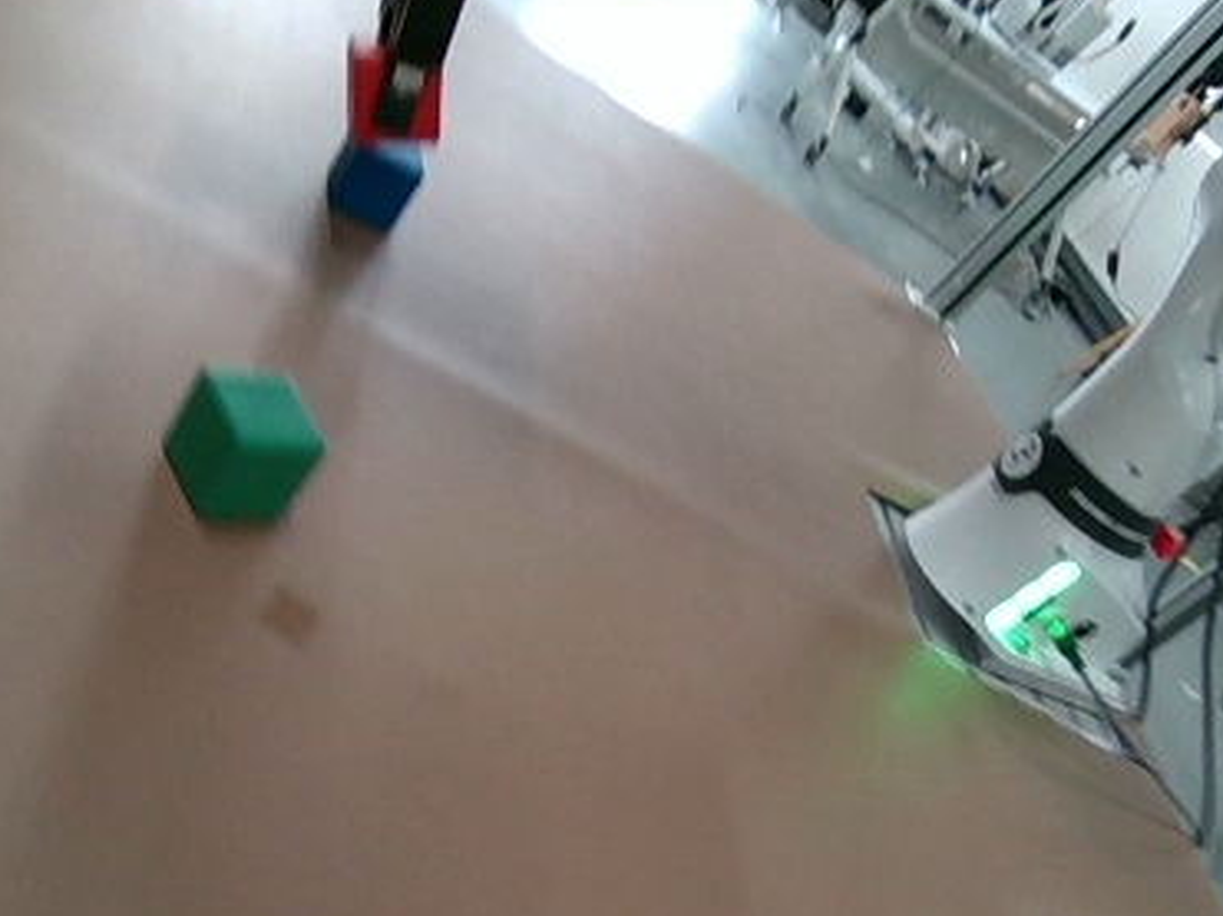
The segment joining the red block at (368, 61) and the blue block at (375, 176) has a length of 7.8 cm.
The blue block at (375, 176) is approximately 5.5 cm in width.
